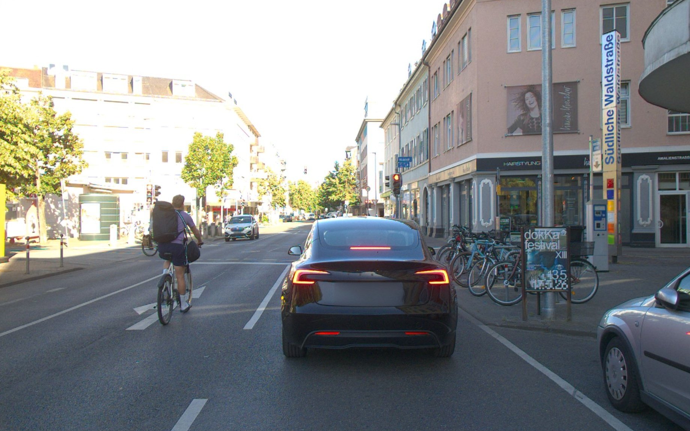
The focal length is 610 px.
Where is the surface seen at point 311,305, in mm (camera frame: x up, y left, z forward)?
(-795, 312, 5664)

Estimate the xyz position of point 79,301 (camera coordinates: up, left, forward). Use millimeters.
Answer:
(-1503, 4868, 11148)

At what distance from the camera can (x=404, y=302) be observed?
5.70 meters

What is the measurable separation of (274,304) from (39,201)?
3426cm

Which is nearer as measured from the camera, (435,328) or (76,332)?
(435,328)

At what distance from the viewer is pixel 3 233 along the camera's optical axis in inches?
778

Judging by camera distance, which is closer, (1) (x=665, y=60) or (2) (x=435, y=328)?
(2) (x=435, y=328)

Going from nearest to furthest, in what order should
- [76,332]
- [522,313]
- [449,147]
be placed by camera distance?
[76,332] < [522,313] < [449,147]

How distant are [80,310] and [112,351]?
3.62 meters

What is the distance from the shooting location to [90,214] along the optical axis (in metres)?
36.1

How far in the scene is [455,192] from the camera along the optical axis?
106ft

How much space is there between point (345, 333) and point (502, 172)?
22711mm

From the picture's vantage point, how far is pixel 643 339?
177 inches

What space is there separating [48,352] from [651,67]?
9.83m

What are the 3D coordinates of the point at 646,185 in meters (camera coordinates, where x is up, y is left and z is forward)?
(1.19, -12.51, 25.10)

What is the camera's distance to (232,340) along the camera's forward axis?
7298mm

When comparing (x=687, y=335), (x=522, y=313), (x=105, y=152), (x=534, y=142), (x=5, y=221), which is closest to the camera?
(x=687, y=335)

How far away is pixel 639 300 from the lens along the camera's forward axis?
482 cm

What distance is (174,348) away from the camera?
22.9 feet

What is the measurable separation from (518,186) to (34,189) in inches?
1009

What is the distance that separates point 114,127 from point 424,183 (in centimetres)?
5183

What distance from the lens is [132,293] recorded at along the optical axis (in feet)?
39.6

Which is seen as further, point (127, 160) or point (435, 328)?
point (127, 160)
